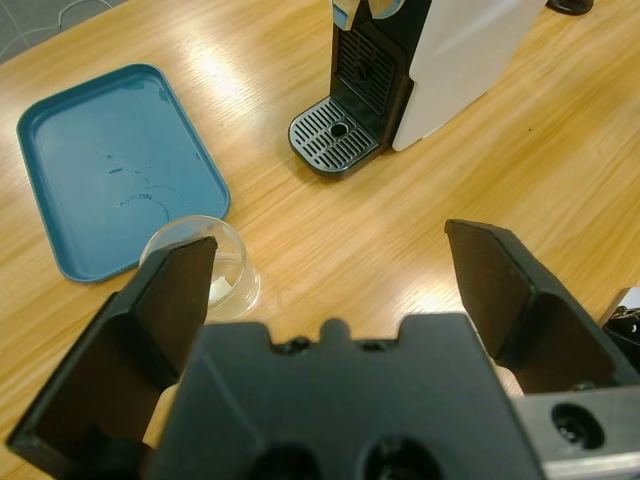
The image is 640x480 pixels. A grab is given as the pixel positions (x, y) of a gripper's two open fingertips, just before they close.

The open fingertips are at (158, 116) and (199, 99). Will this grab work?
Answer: Yes

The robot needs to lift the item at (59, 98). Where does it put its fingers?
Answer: [[12, 190], [62, 171]]

